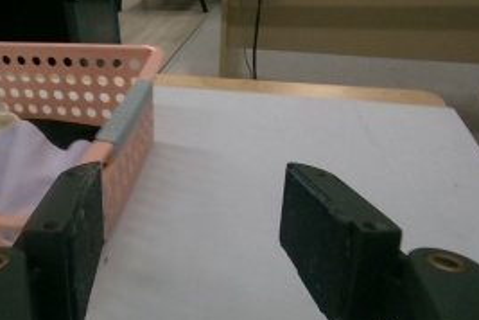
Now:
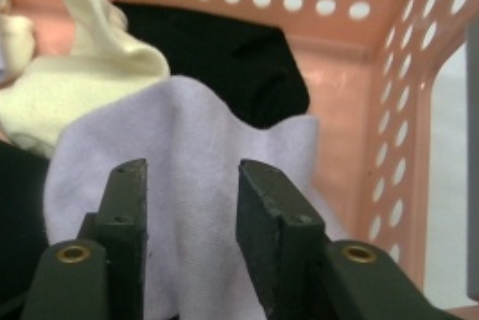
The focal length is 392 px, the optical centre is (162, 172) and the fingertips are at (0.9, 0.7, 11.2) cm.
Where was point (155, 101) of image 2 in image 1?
[9, 132]
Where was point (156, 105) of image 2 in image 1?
[9, 134]
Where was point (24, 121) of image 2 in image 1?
out of view
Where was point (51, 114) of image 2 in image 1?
out of view
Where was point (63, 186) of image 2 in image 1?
out of view
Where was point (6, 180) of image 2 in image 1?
out of view
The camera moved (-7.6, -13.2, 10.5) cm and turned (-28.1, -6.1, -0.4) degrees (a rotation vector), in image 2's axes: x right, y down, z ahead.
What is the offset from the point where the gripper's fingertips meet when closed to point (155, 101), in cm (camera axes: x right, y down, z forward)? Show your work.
In image 1: (9, 132)
Lens distortion: small
With the camera's turn undone = (9, 132) rotated by (28.1, 6.1, 0.4) degrees = (33, -87)
Disparity in y = -87 − 101 = -188 px
Pixels from centre = -87 − 172 = -259 px
Depth = (focal length × move down − pixels from centre × move ahead) ÷ disparity = (392 × (-13.2) − (-259) × 10.5) ÷ (-188) = (-5174.4 − (-2719.5)) ÷ (-188) = -2454.9 ÷ (-188) = 13.1 cm
Right of the camera = (x − centre x) × depth ÷ focal length = (155 − 162) × 13.1 ÷ 392 = -0.2 cm
Down from the camera = (y − centre y) × depth ÷ focal length = (101 − 172) × 13.1 ÷ 392 = -2.4 cm
From the fingertips = (right, down, depth) − fingertips = (-0.2, -2.4, 13.1) − (0.9, 0.7, 11.2) = (-1.1, -3.1, 1.9) cm
Between the fingers? no
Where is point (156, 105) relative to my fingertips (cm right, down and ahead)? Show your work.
In image 1: (9, 134)
Lens distortion: small
With the camera's turn undone = (9, 134) rotated by (28.1, 6.1, 0.4) degrees = (33, -84)
Disparity in y = -84 − 105 = -189 px
Pixels from centre = -84 − 172 = -256 px
Depth = (focal length × move down − pixels from centre × move ahead) ÷ disparity = (392 × (-13.2) − (-256) × 10.5) ÷ (-189) = (-5174.4 − (-2688)) ÷ (-189) = -2486.4 ÷ (-189) = 13.2 cm
Right of the camera = (x − centre x) × depth ÷ focal length = (156 − 162) × 13.2 ÷ 392 = -0.2 cm
Down from the camera = (y − centre y) × depth ÷ focal length = (105 − 172) × 13.2 ÷ 392 = -2.3 cm
From the fingertips = (right, down, depth) − fingertips = (-0.2, -2.3, 13.2) − (0.9, 0.7, 11.2) = (-1.1, -3.0, 2.0) cm
Between the fingers? no
